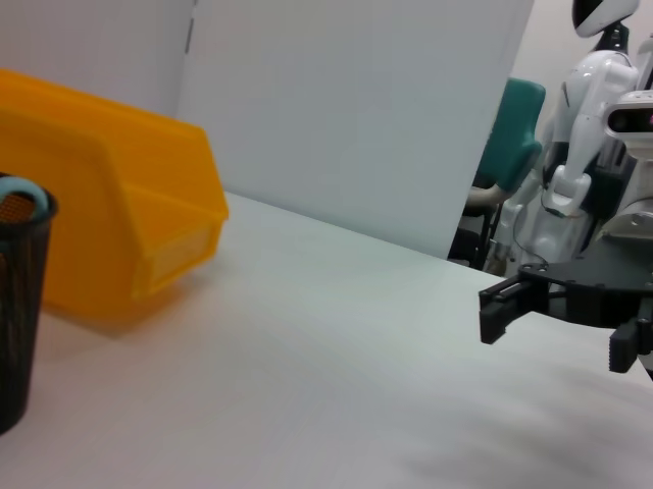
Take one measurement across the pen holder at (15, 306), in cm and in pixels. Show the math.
Actual size ≈ 10.4 cm
Edge pixels: (28, 180), (28, 400)
Apparent size = 400 − 180 = 220 px
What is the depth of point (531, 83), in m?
1.728
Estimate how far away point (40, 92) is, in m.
0.495
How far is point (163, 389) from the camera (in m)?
0.347
